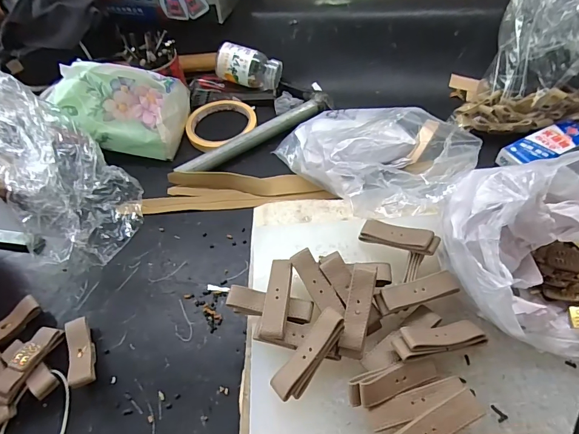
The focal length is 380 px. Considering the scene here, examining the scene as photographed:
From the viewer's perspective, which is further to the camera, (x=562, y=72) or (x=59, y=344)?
(x=562, y=72)

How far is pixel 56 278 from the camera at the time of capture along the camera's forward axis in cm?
39.0

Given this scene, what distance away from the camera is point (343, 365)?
0.278 meters

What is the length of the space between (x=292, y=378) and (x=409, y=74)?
0.445 metres

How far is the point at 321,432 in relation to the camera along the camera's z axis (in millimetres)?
253

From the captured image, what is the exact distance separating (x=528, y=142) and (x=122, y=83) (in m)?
0.470

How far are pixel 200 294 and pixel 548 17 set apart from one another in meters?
0.465

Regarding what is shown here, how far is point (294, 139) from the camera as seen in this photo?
453mm

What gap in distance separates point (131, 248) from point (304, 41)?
1.215ft

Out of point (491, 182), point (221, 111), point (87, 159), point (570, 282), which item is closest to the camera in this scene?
point (491, 182)

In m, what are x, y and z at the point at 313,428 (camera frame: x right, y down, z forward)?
(0.016, 0.141, 0.255)

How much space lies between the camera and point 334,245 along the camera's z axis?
34.0 centimetres

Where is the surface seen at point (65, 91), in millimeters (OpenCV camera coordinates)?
(-258, -144, 438)

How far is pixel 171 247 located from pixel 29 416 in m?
0.184

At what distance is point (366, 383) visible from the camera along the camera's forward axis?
24.3 cm

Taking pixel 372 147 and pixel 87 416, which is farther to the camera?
pixel 372 147

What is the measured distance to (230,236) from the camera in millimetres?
410

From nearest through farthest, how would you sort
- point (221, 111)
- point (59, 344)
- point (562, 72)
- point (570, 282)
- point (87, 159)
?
point (570, 282)
point (59, 344)
point (87, 159)
point (562, 72)
point (221, 111)

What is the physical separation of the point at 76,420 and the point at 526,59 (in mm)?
565

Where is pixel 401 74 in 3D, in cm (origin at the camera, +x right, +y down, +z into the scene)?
(15.7, -19.9, 53.4)

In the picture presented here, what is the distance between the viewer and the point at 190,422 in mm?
302

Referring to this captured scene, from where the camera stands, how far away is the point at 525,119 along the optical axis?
0.444 meters

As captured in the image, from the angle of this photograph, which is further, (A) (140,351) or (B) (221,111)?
(B) (221,111)
